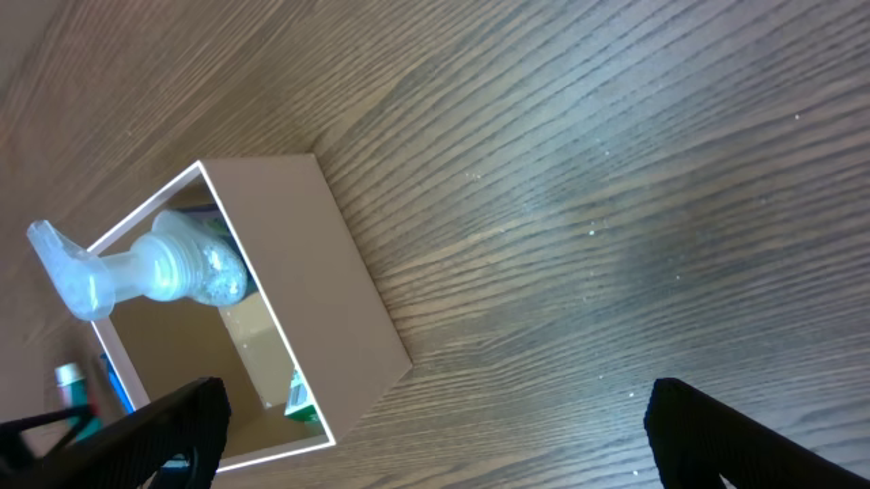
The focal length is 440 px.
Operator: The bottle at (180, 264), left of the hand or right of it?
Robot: Left.
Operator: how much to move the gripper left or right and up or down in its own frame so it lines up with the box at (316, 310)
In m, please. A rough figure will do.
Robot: Move the gripper 0.08 m to the left and 0.09 m down.
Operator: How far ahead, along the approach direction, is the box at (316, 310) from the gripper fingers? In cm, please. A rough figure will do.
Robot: Around 17 cm to go.
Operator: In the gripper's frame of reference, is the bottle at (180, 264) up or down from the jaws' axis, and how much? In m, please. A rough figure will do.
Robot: It's 0.05 m down.
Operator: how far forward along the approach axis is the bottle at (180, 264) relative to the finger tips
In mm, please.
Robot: Still 154 mm.
